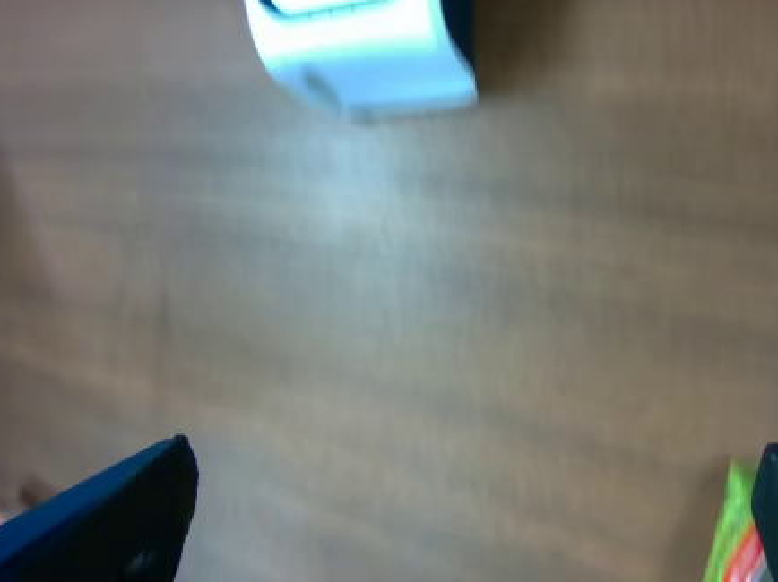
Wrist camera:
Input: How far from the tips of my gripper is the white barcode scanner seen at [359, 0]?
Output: About 7in.
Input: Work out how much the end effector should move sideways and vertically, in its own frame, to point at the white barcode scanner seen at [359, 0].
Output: 2in left / 3in up.
